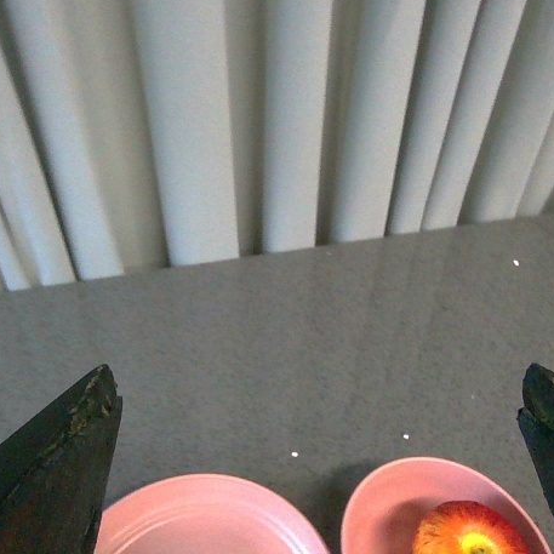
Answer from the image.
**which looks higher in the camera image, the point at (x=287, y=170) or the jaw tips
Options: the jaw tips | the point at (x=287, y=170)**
the point at (x=287, y=170)

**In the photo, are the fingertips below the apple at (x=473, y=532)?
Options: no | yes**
no

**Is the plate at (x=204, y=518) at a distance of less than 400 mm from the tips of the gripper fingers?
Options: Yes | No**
Yes

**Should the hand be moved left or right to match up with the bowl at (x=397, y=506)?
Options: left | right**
right

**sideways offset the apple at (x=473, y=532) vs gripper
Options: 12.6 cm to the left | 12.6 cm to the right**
12.6 cm to the right

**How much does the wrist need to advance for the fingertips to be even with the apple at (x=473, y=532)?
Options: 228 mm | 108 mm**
108 mm

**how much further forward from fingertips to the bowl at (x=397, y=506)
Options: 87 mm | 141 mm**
141 mm

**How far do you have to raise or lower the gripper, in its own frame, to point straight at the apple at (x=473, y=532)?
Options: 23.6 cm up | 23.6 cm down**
23.6 cm down

